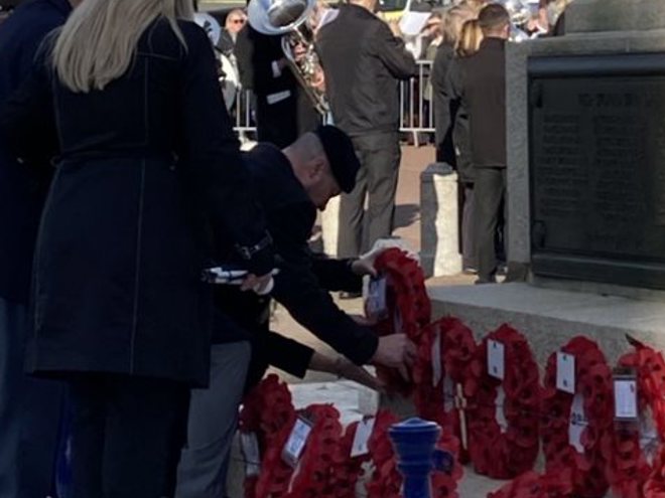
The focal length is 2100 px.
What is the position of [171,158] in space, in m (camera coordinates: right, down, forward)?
(-0.40, -0.23, 5.26)

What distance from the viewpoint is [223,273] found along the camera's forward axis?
5301mm

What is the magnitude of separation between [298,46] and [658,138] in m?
9.29

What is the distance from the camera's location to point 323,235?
15274 millimetres

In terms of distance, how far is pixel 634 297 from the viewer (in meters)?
6.51

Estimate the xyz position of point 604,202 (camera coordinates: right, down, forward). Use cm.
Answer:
(85, -14, 656)

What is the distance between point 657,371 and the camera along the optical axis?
566 cm

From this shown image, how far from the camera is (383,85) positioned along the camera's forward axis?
45.2 feet

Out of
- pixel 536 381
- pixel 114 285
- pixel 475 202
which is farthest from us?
pixel 475 202

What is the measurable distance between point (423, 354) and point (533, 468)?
0.57 metres

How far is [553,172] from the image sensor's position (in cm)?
680

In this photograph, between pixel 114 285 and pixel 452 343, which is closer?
pixel 114 285

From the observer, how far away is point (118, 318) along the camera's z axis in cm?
516

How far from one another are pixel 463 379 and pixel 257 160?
94cm

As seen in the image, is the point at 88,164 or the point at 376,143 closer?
the point at 88,164

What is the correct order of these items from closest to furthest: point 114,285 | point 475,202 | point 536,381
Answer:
point 114,285
point 536,381
point 475,202

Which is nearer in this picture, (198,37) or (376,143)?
(198,37)

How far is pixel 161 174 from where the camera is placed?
5.21 meters

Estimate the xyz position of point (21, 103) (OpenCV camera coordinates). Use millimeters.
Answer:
(-823, -387, 5538)

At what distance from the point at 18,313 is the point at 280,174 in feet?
3.28

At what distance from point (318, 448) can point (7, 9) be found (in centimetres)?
416

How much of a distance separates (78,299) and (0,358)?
901 millimetres

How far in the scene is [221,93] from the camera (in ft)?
17.3
